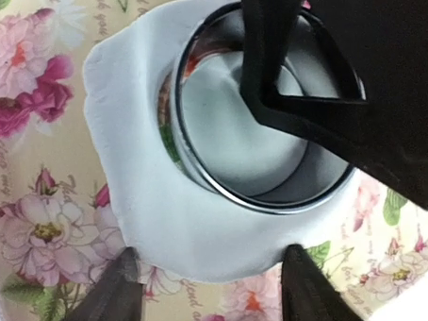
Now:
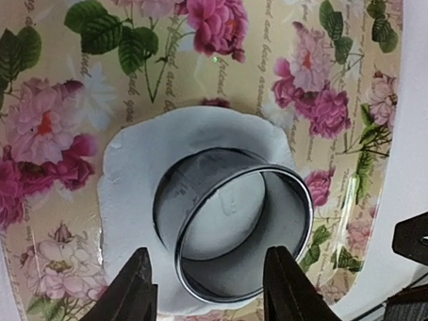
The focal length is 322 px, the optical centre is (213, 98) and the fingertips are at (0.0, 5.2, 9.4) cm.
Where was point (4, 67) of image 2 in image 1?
out of view
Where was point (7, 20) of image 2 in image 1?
out of view
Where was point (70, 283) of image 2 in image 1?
[64, 259]
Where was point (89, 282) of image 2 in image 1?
[87, 255]
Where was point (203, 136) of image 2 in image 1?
[189, 31]
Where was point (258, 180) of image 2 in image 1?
[286, 75]
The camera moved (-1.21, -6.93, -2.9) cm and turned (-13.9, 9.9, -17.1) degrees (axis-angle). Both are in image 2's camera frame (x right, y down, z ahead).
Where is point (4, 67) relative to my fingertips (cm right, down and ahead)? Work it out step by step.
Same point in image 1: out of view, so can't triangulate
Depth ≈ 9.1 cm
Right of the camera ≈ -6.9 cm
Down from the camera ≈ -1.0 cm
Offset = (right, down, depth) − fingertips = (-6.9, -1.0, 9.1) − (0.0, 5.2, 9.4) = (-6.9, -6.2, -0.3) cm
If I closed now, would that point be between the fingertips? no
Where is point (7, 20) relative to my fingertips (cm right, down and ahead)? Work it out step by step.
Same point in image 1: out of view, so can't triangulate
Depth ≈ 9.0 cm
Right of the camera ≈ -6.8 cm
Down from the camera ≈ -2.6 cm
Offset = (right, down, depth) − fingertips = (-6.8, -2.6, 9.0) − (0.0, 5.2, 9.4) = (-6.8, -7.8, -0.4) cm
If I closed now, would that point be between the fingertips? no
